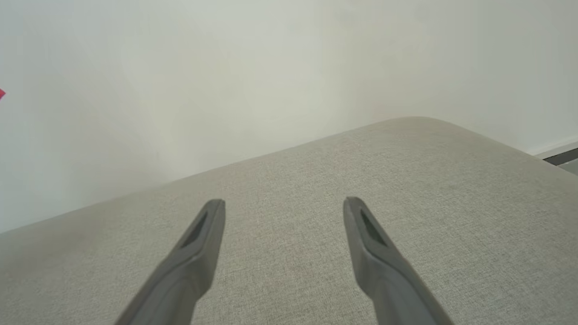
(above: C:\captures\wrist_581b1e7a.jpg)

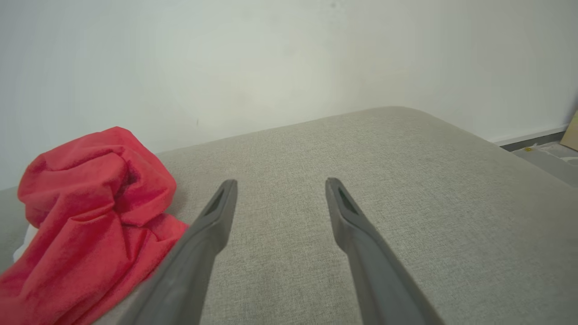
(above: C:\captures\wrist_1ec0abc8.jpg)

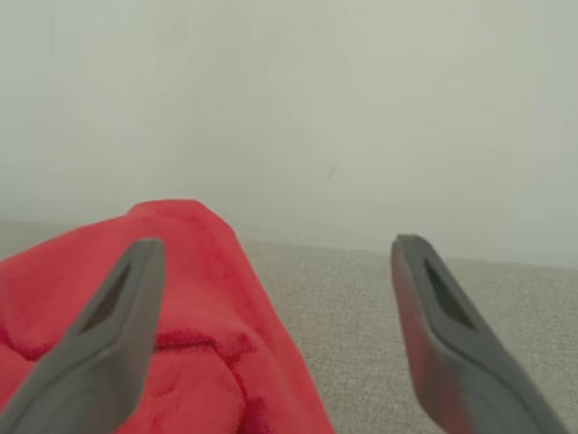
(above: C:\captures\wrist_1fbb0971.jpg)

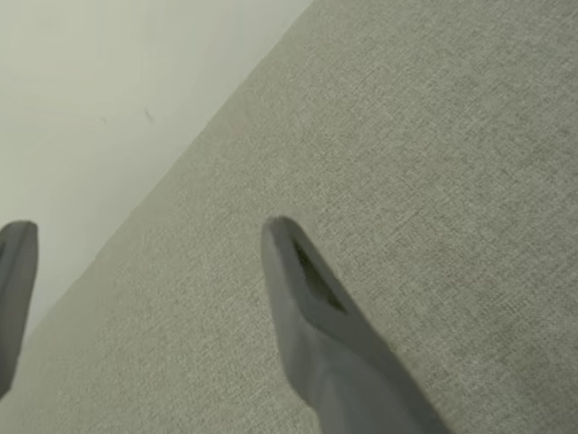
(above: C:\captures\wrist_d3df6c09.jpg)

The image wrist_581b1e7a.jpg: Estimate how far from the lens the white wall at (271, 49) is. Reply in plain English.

Approximately 22.7 inches.

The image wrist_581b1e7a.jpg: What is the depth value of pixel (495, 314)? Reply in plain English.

Roughly 6.6 inches.

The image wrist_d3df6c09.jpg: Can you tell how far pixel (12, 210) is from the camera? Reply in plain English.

Looks like 24.7 inches.

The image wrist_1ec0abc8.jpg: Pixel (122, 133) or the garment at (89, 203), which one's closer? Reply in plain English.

The garment at (89, 203) is nearer.

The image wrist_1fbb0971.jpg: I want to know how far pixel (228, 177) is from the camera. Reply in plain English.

About 22.3 inches.

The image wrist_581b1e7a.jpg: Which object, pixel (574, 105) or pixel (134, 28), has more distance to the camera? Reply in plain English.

My answer is pixel (574, 105).

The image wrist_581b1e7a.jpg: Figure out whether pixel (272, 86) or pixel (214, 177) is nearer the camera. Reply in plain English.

Pixel (214, 177) is the nearer one.

